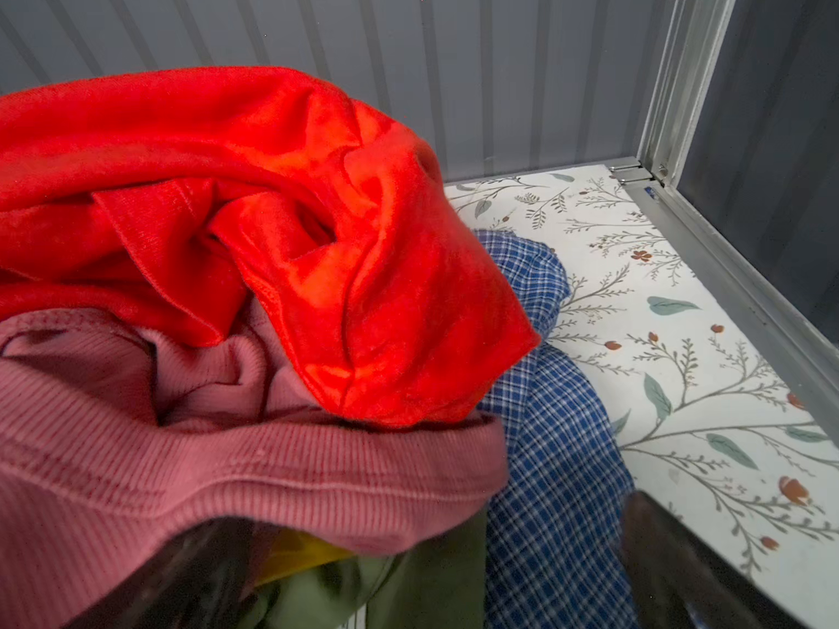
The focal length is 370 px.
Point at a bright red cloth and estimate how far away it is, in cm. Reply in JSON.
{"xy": [139, 195], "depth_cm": 11.5}
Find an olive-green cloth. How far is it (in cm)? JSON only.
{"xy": [421, 590], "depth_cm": 12.7}
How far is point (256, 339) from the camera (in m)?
0.14
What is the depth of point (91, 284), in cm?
11.6
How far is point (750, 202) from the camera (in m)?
0.34
